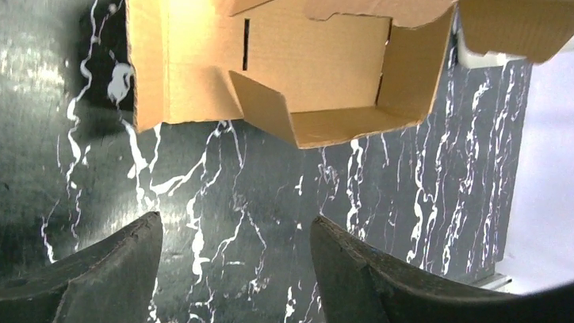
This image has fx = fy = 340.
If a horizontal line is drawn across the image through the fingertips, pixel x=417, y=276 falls below it.
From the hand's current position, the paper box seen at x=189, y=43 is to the left.
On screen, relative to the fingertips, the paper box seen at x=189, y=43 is higher.
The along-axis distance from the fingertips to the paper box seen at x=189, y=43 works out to 103 millimetres.
